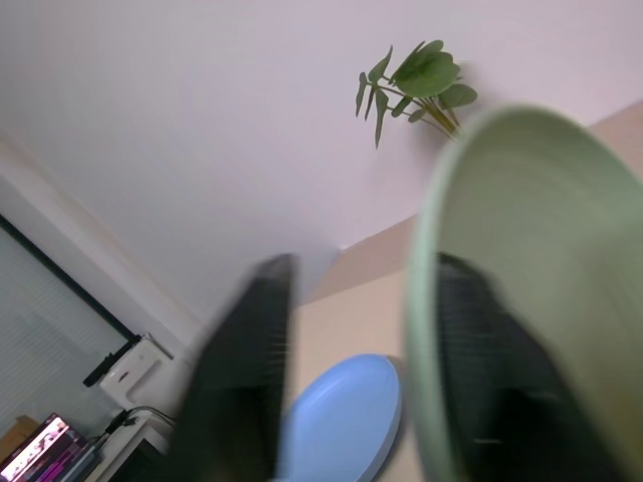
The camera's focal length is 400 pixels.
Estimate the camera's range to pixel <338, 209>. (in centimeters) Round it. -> 89
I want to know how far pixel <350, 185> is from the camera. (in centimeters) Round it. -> 83
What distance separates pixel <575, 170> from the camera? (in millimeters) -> 152
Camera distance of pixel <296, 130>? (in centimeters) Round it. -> 82
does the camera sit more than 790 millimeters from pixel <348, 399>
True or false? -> false
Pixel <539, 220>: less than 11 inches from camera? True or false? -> true
